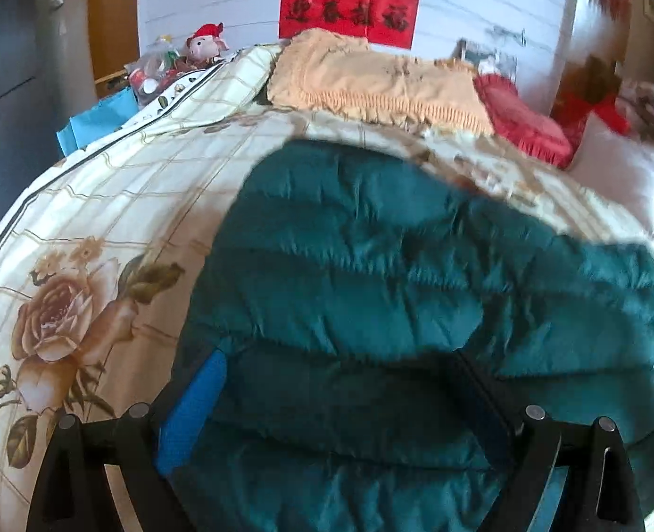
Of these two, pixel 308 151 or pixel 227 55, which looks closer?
pixel 308 151

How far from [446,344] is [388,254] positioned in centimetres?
4.8

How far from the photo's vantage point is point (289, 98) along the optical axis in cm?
69.4

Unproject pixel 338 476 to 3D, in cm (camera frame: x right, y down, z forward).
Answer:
(0.3, 7.3, 8.1)

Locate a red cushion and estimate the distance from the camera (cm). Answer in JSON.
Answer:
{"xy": [520, 114], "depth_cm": 66.4}

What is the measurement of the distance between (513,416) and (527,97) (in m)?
1.298

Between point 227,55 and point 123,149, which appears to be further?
point 227,55

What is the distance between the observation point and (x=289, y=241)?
0.441 feet

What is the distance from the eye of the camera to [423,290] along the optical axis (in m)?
0.116

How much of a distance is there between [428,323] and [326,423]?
54 mm

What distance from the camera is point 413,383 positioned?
99mm

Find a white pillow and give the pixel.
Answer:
[624,175]

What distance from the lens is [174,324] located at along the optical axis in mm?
199

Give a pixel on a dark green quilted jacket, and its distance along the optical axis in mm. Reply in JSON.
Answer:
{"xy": [388, 274], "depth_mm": 122}

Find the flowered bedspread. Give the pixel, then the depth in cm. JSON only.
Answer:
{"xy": [105, 194], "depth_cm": 33.3}

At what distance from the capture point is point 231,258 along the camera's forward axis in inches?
5.24

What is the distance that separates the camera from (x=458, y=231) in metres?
0.139

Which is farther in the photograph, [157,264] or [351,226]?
[157,264]

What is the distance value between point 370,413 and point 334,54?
3.002ft

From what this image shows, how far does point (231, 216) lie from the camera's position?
6.04 inches

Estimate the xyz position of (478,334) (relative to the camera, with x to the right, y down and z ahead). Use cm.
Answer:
(6.2, 2.8, 10.5)

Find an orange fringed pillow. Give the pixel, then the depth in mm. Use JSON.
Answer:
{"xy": [378, 86], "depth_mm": 684}
